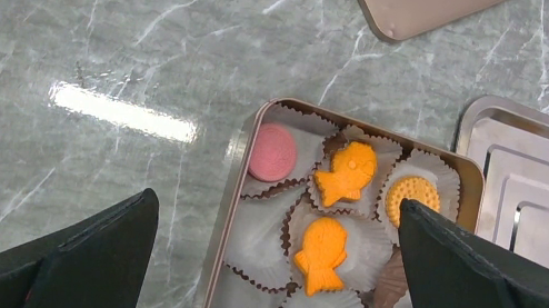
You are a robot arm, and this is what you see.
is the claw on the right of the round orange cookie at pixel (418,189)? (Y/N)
N

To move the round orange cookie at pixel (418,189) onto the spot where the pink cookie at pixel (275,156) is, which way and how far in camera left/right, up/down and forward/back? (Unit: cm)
11.8 left, 2.8 up, 3.7 back

